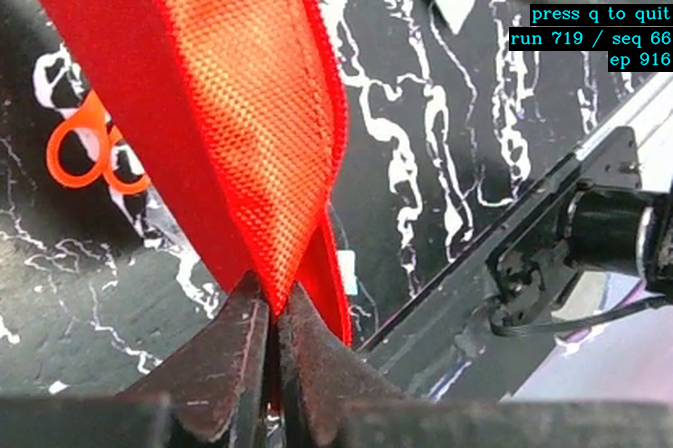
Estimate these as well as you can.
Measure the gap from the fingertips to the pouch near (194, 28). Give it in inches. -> Approximately 3 inches.
